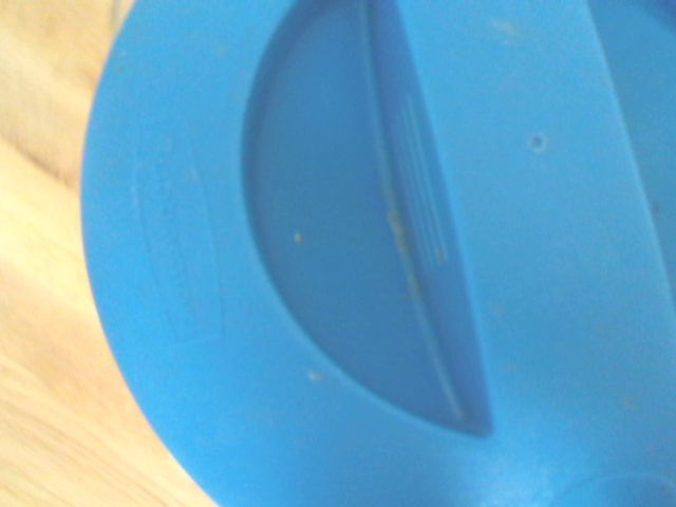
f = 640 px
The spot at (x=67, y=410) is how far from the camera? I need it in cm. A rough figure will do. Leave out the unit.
40
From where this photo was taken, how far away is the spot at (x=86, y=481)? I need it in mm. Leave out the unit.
412
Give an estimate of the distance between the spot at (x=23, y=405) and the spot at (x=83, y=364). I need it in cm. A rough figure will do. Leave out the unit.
4
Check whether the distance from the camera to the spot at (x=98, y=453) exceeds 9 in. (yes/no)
Yes
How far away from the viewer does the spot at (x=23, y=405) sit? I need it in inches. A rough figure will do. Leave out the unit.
16
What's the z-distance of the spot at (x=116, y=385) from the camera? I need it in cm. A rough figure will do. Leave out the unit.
41
